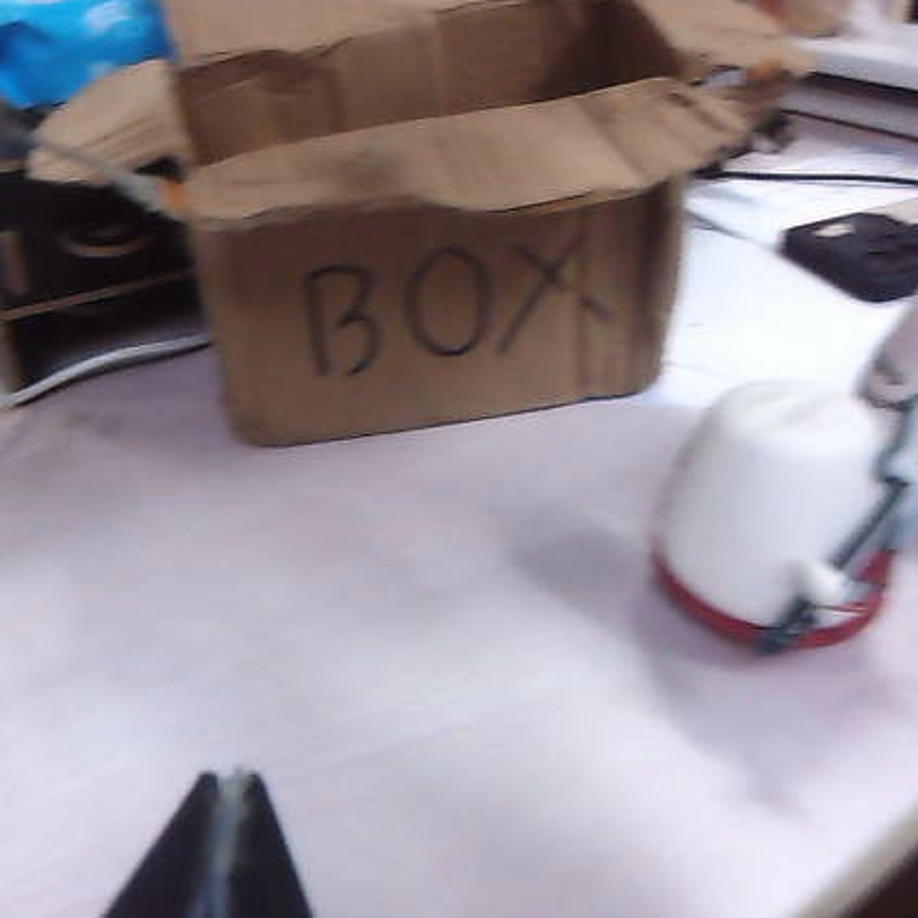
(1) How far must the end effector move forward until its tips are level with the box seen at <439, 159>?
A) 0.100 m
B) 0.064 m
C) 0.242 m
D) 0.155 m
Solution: C)
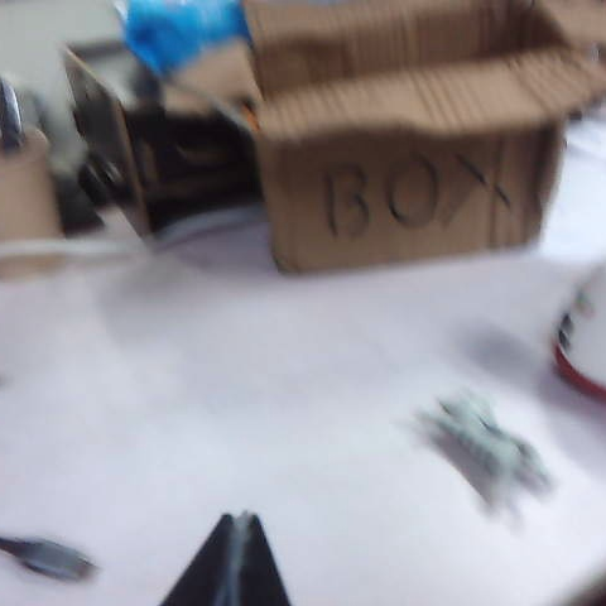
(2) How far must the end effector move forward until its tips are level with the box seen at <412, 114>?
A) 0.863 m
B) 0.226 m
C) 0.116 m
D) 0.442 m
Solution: B)
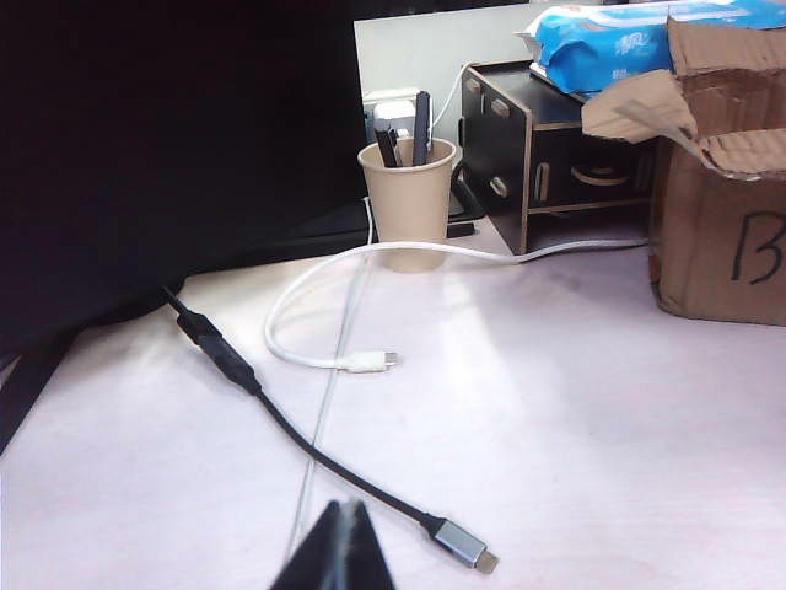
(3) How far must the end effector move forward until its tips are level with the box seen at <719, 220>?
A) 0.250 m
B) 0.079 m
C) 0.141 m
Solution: A)
